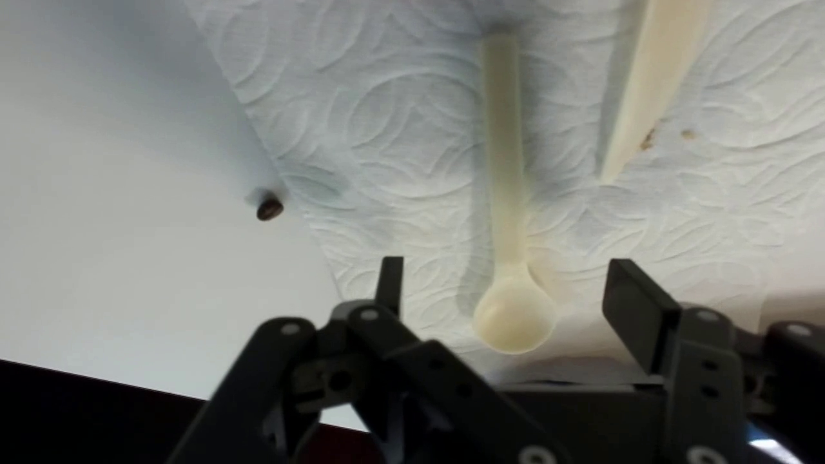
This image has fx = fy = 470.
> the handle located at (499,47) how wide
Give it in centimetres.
1.1
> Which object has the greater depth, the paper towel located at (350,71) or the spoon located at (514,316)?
spoon
